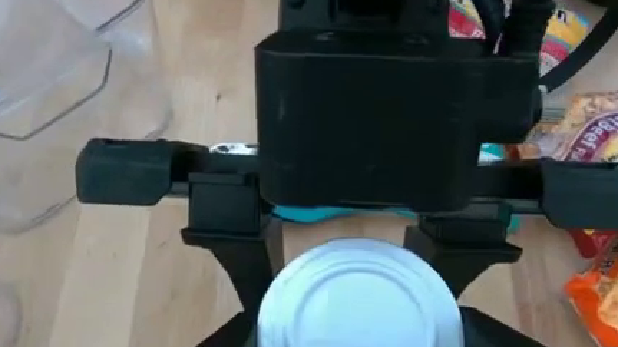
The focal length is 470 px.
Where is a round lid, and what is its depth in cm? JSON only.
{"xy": [360, 344], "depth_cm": 8.9}
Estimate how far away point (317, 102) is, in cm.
9.0
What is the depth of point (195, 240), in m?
0.148
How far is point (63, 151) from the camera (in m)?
0.298
